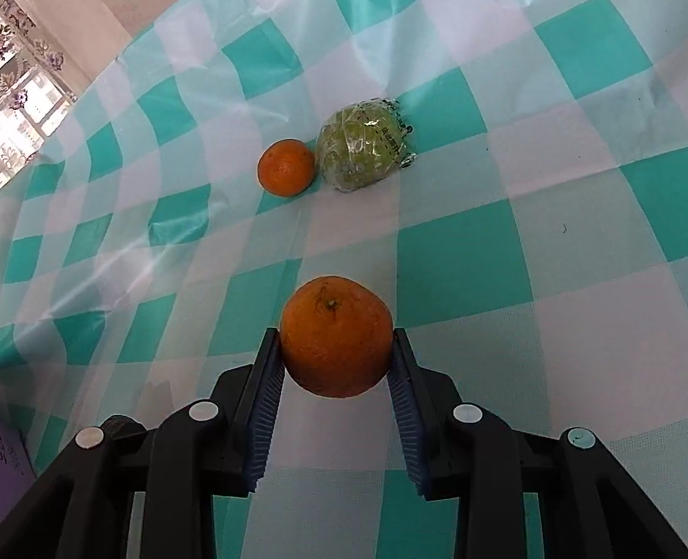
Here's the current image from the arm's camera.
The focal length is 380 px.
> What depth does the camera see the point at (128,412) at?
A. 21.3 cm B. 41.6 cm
A.
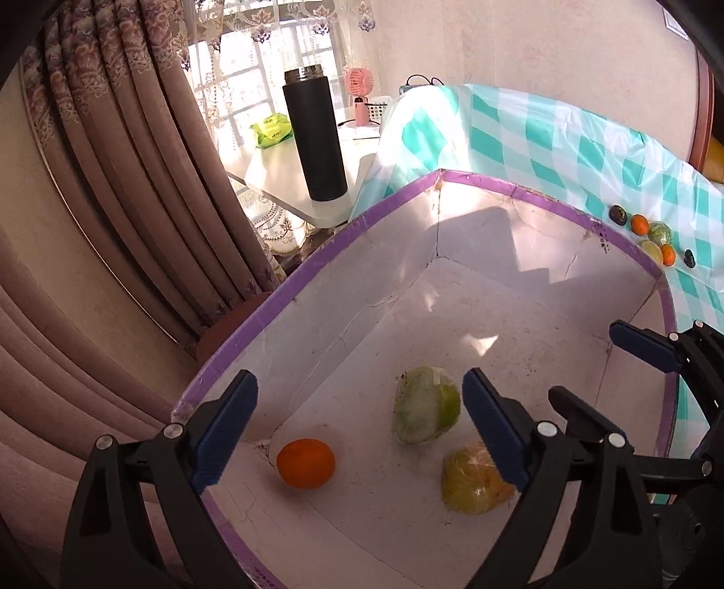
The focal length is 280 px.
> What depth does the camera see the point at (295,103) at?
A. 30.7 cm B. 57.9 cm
A.
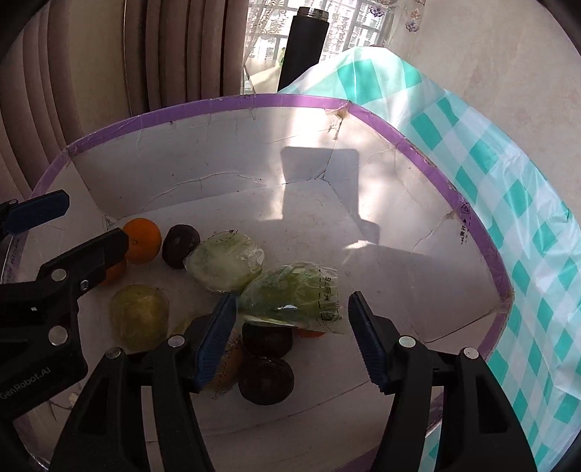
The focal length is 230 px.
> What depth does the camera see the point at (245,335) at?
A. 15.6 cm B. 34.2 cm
A.
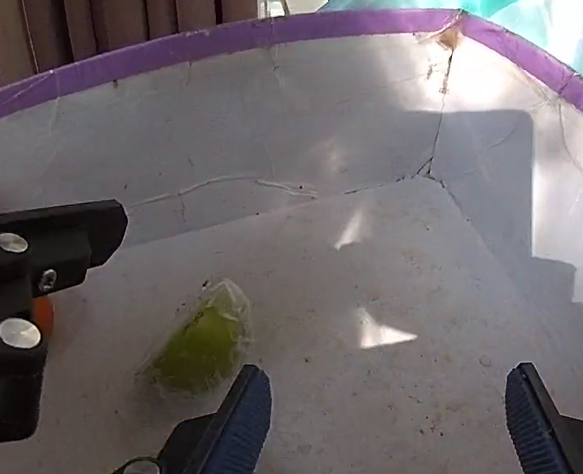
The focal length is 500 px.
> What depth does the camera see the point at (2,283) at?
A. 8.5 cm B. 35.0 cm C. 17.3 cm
A.
